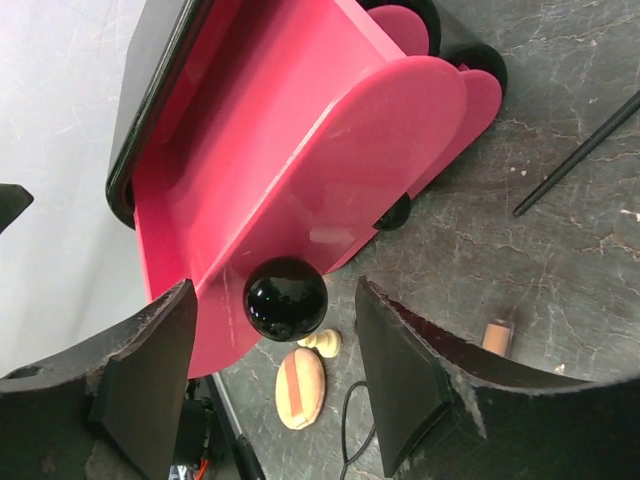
The z-distance from the camera to pixel x=207, y=138 is 10 inches.
In camera coordinates, pixel x=60, y=260 has a depth of 23 inches.
Measured from the camera, pixel x=633, y=191 is 8 inches away.
